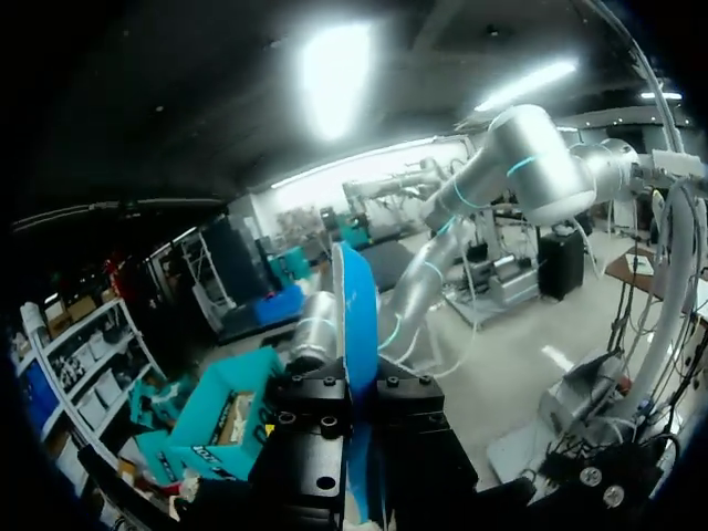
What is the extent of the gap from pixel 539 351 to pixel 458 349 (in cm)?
62.1

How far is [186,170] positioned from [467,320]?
4883 millimetres

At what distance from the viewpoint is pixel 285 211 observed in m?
5.469

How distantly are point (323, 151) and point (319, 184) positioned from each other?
2.740 feet

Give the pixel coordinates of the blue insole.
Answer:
(354, 322)

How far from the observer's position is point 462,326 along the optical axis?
1.780m

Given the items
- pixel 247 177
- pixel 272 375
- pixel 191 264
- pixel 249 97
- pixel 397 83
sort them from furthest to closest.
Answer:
pixel 247 177, pixel 191 264, pixel 397 83, pixel 249 97, pixel 272 375

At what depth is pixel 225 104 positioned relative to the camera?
207.5 cm

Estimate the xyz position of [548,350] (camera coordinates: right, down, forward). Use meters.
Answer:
(1.260, 0.520, 1.132)

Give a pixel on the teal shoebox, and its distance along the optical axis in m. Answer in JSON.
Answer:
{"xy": [210, 420], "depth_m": 0.527}

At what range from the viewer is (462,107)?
3999mm

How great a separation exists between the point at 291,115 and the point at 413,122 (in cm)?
292.6

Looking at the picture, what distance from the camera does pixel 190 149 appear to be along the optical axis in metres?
2.661

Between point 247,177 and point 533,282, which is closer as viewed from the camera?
point 533,282

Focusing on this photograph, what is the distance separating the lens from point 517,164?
0.793ft

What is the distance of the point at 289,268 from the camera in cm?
201.2

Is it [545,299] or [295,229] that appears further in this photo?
[295,229]

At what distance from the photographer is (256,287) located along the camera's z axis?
1.717m

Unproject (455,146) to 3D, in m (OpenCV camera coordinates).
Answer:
(2.440, -3.263, 5.055)
